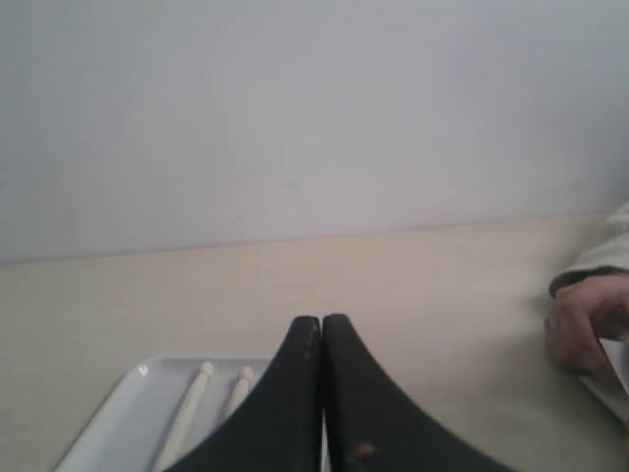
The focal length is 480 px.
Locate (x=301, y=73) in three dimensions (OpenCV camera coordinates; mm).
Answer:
(-15, -181, 607)

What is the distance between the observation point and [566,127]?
2.143 ft

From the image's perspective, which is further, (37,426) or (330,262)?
(330,262)

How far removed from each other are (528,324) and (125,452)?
0.383m

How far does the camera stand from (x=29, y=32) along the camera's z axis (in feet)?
1.886

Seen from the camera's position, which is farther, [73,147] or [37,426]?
[73,147]

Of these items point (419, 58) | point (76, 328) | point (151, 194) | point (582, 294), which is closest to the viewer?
point (582, 294)

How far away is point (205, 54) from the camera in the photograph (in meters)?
0.593

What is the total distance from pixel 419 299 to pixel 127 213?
1.361 feet

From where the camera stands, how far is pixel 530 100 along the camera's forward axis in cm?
63.5

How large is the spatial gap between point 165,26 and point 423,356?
0.468m

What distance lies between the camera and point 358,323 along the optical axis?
0.509 m

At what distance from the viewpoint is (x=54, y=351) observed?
20.06 inches

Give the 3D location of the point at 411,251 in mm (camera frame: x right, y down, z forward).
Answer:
(132, 45, 652)

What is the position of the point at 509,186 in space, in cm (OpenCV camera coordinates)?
(27.8, -4.5, 68.8)

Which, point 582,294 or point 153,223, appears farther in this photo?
point 153,223

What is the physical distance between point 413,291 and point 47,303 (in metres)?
0.445

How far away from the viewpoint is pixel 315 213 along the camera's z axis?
27.32 inches

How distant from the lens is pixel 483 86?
62.4 cm

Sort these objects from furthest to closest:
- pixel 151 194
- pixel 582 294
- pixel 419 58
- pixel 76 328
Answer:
pixel 151 194, pixel 419 58, pixel 76 328, pixel 582 294

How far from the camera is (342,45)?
1.951 feet

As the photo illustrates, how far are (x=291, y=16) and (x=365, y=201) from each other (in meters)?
0.262

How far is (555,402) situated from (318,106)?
1.373 ft
